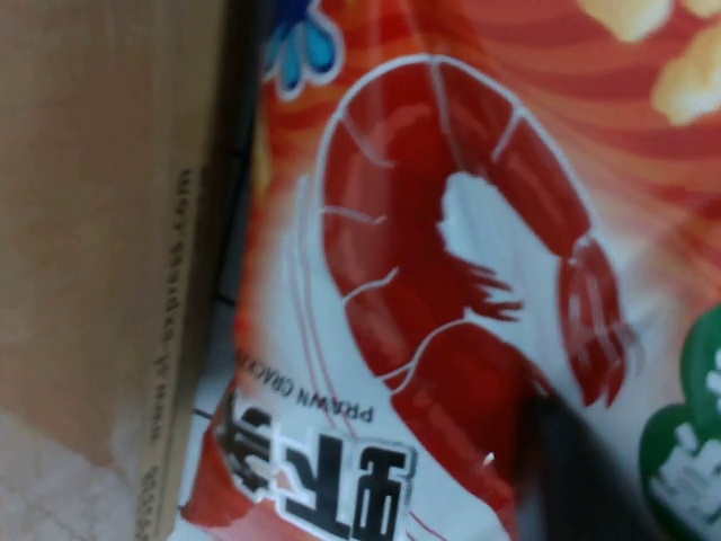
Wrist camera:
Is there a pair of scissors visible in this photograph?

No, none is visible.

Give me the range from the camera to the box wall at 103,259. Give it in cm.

15.7 centimetres

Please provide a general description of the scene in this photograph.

A glossy red, orange and white snack packet with a large picture of a red prawn fills most of the view, and its printed text appears upside down. To its left is a brown cardboard surface with dark lettering along its edge. A blurry dark shape intrudes at the bottom of the image.

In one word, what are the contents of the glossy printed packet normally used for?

Eating

